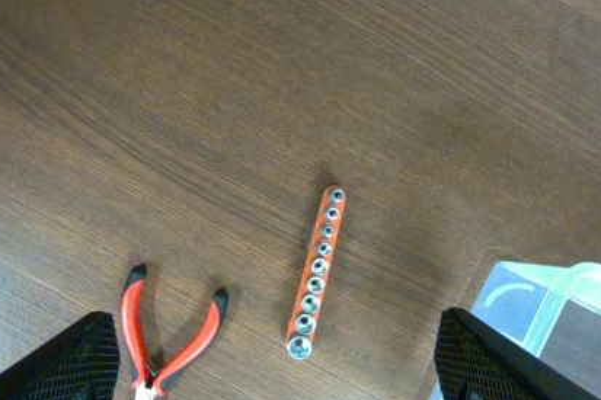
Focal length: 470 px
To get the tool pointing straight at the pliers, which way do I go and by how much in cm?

8.8 cm left, 20.3 cm down

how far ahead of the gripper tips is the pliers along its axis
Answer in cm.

15.4 cm

